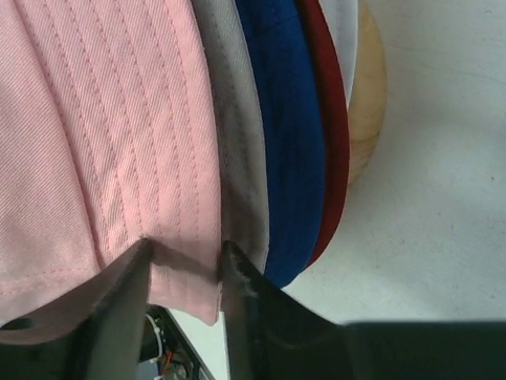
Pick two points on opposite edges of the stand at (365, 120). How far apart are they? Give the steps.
Real span ≈ 8.3 cm
Edges: (359, 176), (376, 23)
Span in the image = sqrt((376 - 359)^2 + (176 - 23)^2) = 154 px
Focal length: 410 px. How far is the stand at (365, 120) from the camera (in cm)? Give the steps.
Distance from the camera = focal length * real span / span in the image = 410 * 8.3 / 154 = 22.1 cm
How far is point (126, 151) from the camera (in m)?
0.128
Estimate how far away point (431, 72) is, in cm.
19.6
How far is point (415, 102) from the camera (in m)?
0.205
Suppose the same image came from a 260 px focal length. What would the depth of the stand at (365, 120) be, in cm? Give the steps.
Distance from the camera = focal length * real span / span in the image = 260 * 8.3 / 154 = 14.0 cm
